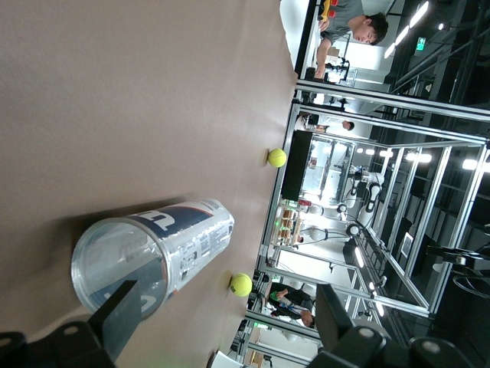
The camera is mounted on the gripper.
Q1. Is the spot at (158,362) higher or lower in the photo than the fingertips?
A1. lower

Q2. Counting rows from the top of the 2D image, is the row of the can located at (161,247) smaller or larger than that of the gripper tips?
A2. smaller

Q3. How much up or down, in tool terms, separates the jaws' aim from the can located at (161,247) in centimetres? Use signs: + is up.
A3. +1.6

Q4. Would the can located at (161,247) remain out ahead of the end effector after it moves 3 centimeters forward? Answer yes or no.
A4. yes

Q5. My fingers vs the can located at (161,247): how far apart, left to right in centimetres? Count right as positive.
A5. -5.0

